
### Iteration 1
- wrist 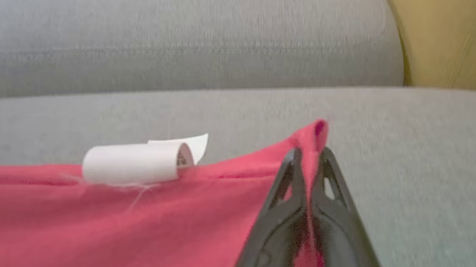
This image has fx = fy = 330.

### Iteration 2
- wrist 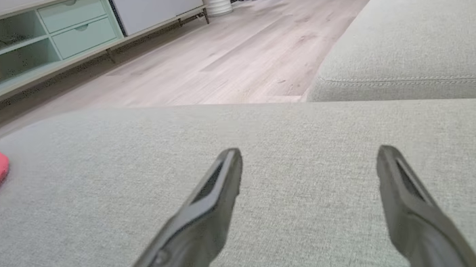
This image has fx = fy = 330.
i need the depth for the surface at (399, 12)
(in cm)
62.4 cm.
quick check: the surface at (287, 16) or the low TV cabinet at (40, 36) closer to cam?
The low TV cabinet at (40, 36).
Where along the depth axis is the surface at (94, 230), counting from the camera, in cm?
25.5 cm.
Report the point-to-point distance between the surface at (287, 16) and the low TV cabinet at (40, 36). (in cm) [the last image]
162.7 cm.
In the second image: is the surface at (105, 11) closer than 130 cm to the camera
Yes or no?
No.
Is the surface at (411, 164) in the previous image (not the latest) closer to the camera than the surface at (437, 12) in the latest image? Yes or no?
Yes.
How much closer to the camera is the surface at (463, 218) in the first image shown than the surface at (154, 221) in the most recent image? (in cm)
7.2 cm.
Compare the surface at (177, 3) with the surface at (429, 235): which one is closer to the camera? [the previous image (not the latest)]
The surface at (429, 235).
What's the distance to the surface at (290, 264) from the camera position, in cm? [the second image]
17.3 cm.
